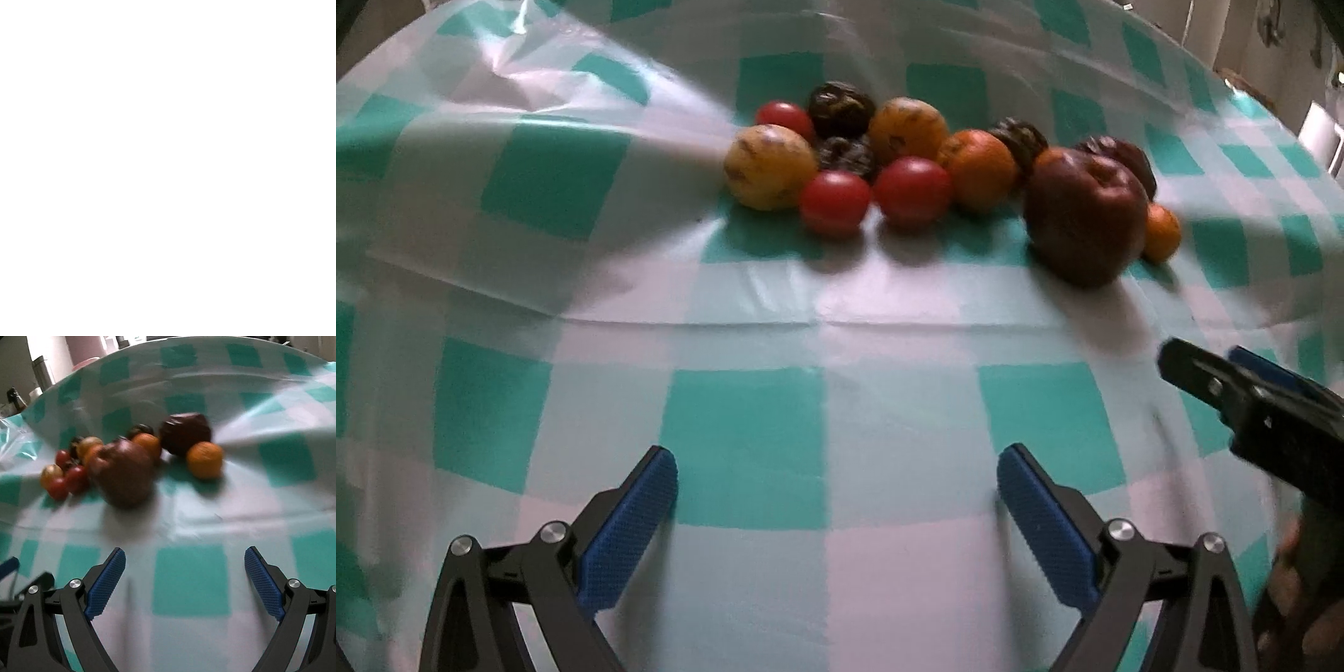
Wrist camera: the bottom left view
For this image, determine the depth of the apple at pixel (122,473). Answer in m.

0.140 m

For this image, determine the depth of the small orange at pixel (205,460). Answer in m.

0.152 m

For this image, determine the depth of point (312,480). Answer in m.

0.123 m

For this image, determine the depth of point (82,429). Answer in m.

0.252 m

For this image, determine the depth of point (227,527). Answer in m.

0.133 m

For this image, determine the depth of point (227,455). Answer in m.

0.183 m

